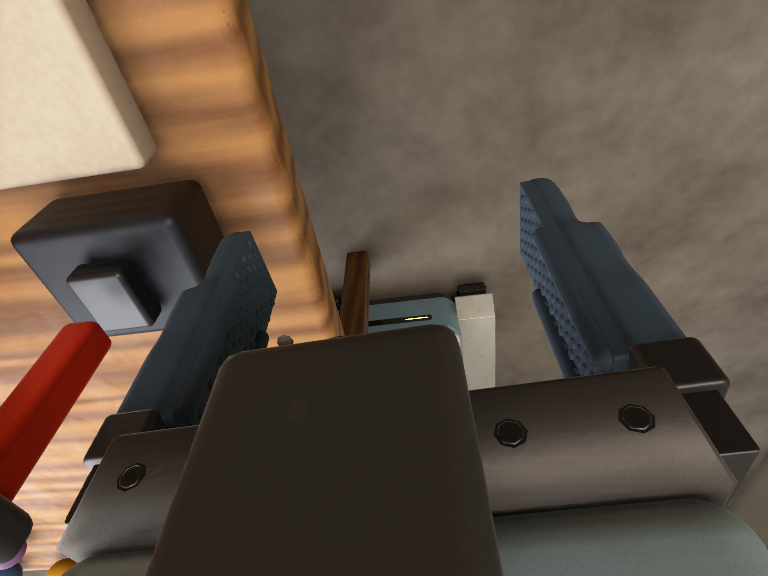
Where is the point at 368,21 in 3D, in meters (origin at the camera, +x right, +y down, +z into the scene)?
(-0.031, -0.540, 0.915)

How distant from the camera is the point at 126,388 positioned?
0.490m

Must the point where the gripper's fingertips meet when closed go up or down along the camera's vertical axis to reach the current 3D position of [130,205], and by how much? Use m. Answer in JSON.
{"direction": "up", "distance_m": 0.040}

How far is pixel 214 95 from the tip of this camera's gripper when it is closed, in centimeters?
21.1

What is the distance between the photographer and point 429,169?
1117mm

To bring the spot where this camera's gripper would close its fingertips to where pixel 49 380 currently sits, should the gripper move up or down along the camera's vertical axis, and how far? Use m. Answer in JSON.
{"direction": "down", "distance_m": 0.066}

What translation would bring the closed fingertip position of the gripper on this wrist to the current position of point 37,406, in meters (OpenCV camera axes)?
(-0.179, 0.077, 0.073)

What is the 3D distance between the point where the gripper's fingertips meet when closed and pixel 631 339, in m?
0.088

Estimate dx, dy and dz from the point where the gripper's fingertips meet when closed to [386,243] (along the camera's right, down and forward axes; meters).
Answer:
(0.006, -0.107, 1.098)

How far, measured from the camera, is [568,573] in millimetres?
51

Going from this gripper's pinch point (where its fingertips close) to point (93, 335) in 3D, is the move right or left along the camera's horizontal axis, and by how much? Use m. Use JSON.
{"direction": "left", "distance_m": 0.177}

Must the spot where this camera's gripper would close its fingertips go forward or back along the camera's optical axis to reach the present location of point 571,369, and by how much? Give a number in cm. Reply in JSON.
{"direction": "back", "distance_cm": 4.5}

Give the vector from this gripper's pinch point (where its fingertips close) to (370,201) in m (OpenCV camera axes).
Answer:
(-0.036, -0.208, 1.015)

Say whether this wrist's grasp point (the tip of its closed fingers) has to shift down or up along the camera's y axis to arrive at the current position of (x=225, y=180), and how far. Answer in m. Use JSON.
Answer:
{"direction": "up", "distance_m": 0.063}

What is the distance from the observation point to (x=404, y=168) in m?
1.115

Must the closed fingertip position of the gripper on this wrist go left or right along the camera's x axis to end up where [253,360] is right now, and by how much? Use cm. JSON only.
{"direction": "left", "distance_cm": 1.8}

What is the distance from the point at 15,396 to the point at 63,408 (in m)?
0.022

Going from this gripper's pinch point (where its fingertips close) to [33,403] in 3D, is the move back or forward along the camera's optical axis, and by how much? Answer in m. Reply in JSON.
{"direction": "forward", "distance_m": 0.073}

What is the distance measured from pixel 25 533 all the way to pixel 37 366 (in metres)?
0.090

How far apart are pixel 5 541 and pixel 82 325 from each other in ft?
0.397
